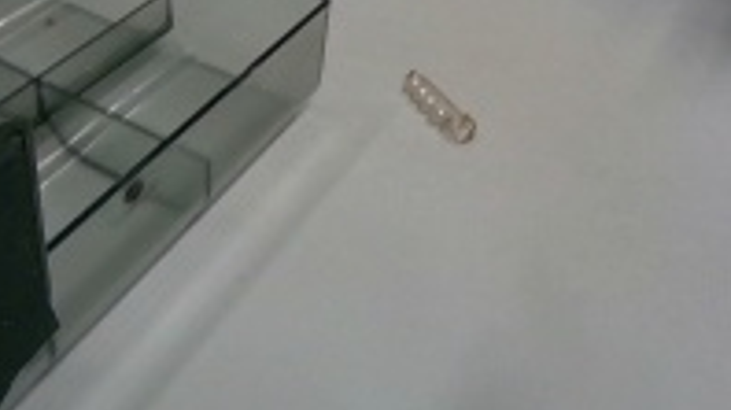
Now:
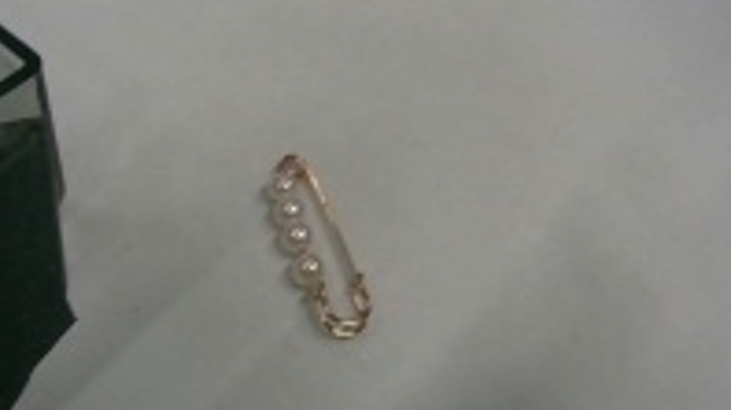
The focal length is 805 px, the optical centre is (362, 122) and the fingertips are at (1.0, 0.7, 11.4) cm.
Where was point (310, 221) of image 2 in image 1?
[432, 97]
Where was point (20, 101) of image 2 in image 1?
[316, 24]
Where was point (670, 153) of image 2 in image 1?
[609, 58]
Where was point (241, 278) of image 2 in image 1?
[406, 124]
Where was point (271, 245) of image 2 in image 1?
[416, 109]
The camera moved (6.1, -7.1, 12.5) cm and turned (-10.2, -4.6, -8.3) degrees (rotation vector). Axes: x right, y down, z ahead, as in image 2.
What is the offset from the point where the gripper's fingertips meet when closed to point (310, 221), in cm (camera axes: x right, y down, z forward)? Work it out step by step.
Match in image 1: (432, 97)
Lens distortion: small
With the camera's turn undone = (432, 97) rotated by (10.2, 4.6, 8.3) degrees = (513, -34)
Shift in y = -34 - 221 = -255 px
Pixels from centre = -34 - 122 = -156 px
Depth = (focal length × move down - pixels from centre × move ahead) / shift = (805 × (-7.1) - (-156) × 12.5) / (-255) = (-5715.5 - (-1950)) / (-255) = -3765.5 / (-255) = 14.8 cm
Right of the camera = (x - centre x) × depth / focal length = (310 - 362) × 14.8 / 805 = -1.0 cm
Down from the camera = (y - centre y) × depth / focal length = (221 - 122) × 14.8 / 805 = 1.8 cm
Offset = (right, down, depth) - fingertips = (-1.0, 1.8, 14.8) - (1.0, 0.7, 11.4) = (-2.0, 1.1, 3.4) cm
Would the fingertips close on that exact spot? no
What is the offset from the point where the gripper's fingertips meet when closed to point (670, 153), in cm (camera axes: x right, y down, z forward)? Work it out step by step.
Match in image 1: (609, 58)
Lens distortion: small
With the camera's turn undone = (609, 58) rotated by (10.2, 4.6, 8.3) degrees = (707, -50)
Shift in y = -50 - 153 = -203 px
Pixels from centre = -50 - 122 = -172 px
Depth = (focal length × move down - pixels from centre × move ahead) / shift = (805 × (-7.1) - (-172) × 12.5) / (-203) = (-5715.5 - (-2150)) / (-203) = -3565.5 / (-203) = 17.6 cm
Right of the camera = (x - centre x) × depth / focal length = (670 - 362) × 17.6 / 805 = 6.7 cm
Down from the camera = (y - centre y) × depth / focal length = (153 - 122) × 17.6 / 805 = 0.7 cm
Offset = (right, down, depth) - fingertips = (6.7, 0.7, 17.6) - (1.0, 0.7, 11.4) = (5.7, 0.0, 6.2) cm
Would the fingertips close on that exact spot? no
